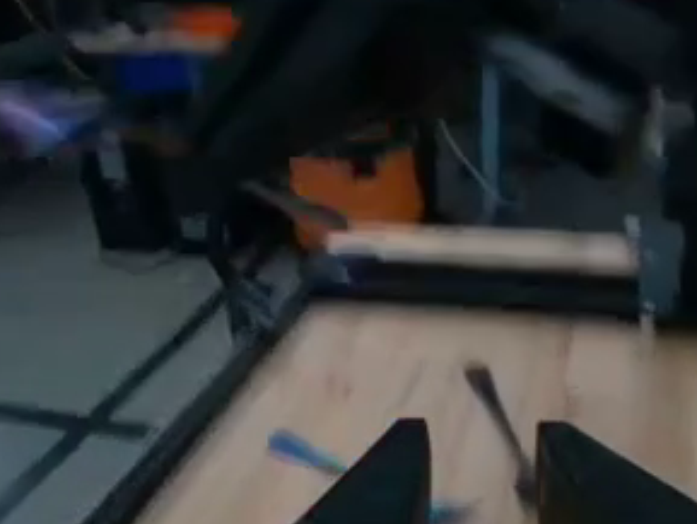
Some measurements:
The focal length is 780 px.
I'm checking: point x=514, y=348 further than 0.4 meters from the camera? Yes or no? Yes
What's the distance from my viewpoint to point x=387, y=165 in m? 2.69 meters
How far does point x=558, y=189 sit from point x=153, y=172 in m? 1.60 meters
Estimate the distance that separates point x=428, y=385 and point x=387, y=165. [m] 2.13 meters
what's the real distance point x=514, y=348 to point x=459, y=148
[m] 2.70 meters
